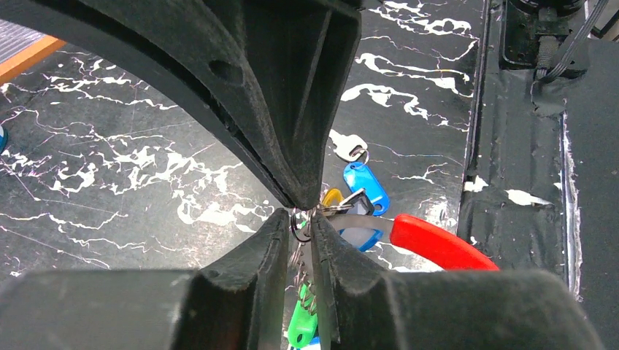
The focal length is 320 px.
In a 180-degree rotated copy of this photo, is the gripper to the right of the blue-tagged key @ (360, 179)? Answer: yes
If you scatter-plot the objects' pixel coordinates on matplotlib's default y-up axes without inverting them, which of the blue-tagged key @ (360, 179) or the red segment is plotted higher? Answer: the red segment
Should an alarm that triggers when the red segment is right of the gripper in the camera view stay silent? Answer: no
Reading the image from its top edge downward, does the blue-tagged key @ (360, 179) come after the red segment? Answer: no
